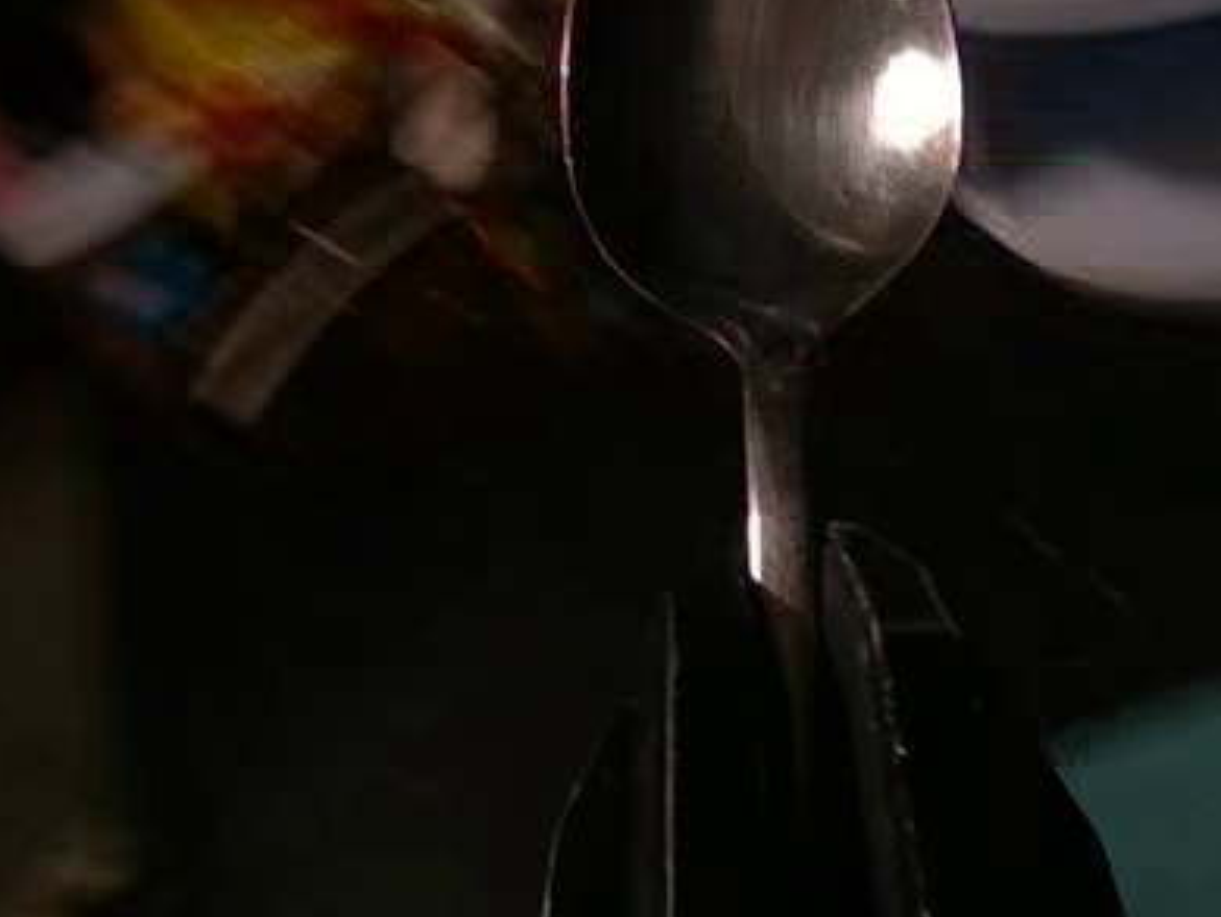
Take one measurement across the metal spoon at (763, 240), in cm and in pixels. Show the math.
Physical size ≈ 3.3 cm
Edges: (599, 240), (922, 240)
Size in pixels = 922 - 599 = 323 px
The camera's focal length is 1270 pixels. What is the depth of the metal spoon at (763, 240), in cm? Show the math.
Depth = focal length · physical size / size in pixels = 1270 · 3.3 / 323 = 13.0 cm
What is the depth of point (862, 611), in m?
0.087
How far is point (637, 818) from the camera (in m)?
0.073
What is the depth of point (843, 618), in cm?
9.0
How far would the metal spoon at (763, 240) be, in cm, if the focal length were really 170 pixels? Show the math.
Depth = focal length · physical size / size in pixels = 170 · 3.3 / 323 = 1.7 cm
